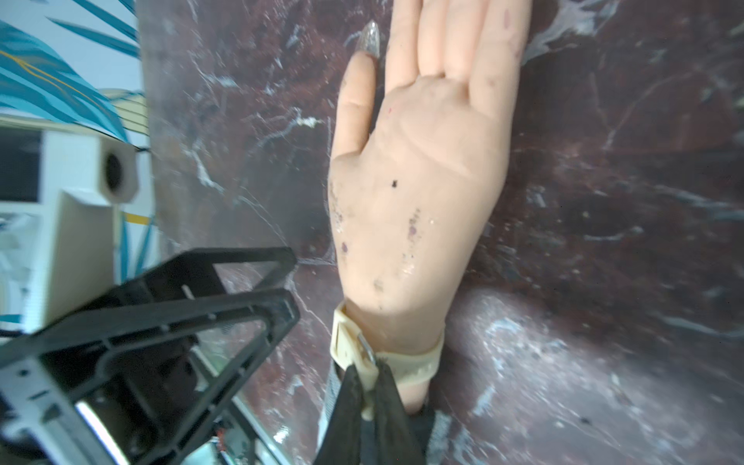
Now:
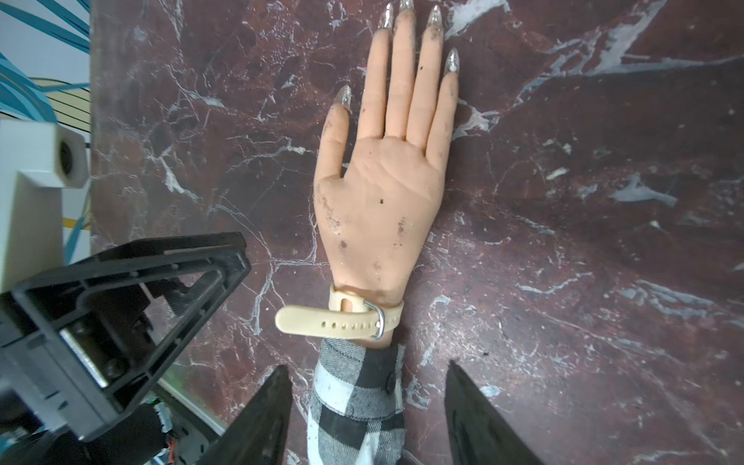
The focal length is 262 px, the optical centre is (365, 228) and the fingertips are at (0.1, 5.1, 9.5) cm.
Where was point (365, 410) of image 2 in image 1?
out of view
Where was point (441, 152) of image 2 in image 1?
[494, 77]
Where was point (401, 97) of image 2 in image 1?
[435, 4]
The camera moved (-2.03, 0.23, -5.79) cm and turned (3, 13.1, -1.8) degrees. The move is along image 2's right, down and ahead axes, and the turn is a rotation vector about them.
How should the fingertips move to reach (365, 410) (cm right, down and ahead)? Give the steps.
Same point in image 1: out of view, so can't triangulate
Estimated depth ≈ 16.0 cm
Right of the camera ≈ 0.0 cm
Down from the camera ≈ 10.4 cm
From the fingertips = (right, down, depth) − fingertips = (0.0, 10.4, 16.0) − (0.1, 5.1, 9.5) = (-0.1, 5.3, 6.5) cm
If I closed now, would that point be between the fingertips? no
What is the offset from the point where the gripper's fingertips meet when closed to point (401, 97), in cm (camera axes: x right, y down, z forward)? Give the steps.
Same point in image 1: (435, 4)
Lens distortion: small
With the camera's turn undone = (435, 4) rotated by (-3, -13.1, 1.8) degrees = (378, 35)
Parallax in y = 35 − 97 = -62 px
Pixels from centre = 35 − 228 = -193 px
Depth = (focal length × move down − pixels from centre × move ahead) ÷ parallax = (262 × 0.23 − (-193) × (-5.79)) ÷ (-62) = (60.26 − 1117.47) ÷ (-62) = -1057.21 ÷ (-62) = 17.1 cm
Right of the camera ≈ 2.3 cm
Down from the camera ≈ -8.0 cm
From the fingertips = (right, down, depth) − fingertips = (2.3, -8.0, 17.1) − (0.1, 5.1, 9.5) = (2.2, -13.1, 7.6) cm
If I closed now, would that point be between the fingertips? no
